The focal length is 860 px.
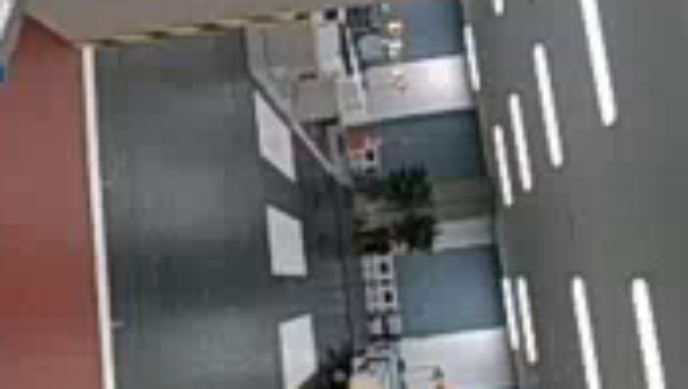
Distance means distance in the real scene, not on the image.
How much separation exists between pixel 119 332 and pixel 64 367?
0.544 metres

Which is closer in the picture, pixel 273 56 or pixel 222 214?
pixel 222 214

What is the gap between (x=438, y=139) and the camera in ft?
41.408

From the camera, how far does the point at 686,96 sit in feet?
15.609

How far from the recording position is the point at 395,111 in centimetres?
1264.0

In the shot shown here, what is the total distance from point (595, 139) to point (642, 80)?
1.604 m

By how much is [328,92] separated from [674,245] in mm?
4228

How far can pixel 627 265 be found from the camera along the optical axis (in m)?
6.718

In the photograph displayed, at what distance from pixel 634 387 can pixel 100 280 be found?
5219 millimetres

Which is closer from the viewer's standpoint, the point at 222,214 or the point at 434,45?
the point at 222,214

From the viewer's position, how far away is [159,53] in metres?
4.191

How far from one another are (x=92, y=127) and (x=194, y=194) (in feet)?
4.813

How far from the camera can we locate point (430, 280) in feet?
40.832

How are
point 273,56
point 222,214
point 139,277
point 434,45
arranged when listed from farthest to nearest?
1. point 434,45
2. point 273,56
3. point 222,214
4. point 139,277

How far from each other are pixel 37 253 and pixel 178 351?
1.487 m

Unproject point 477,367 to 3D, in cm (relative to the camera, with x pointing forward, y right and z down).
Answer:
(1231.9, 186.7, 240.8)

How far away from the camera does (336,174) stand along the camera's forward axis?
1210.3 cm

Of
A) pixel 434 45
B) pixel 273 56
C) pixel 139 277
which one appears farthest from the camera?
pixel 434 45

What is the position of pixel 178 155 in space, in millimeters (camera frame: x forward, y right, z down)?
(4367, -852, -208)

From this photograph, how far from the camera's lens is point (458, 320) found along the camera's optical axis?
12376mm

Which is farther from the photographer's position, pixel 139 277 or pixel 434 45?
pixel 434 45

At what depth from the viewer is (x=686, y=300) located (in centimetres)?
534.3

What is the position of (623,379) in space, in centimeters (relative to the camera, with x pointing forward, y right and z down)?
(739.4, 234.0, 153.8)
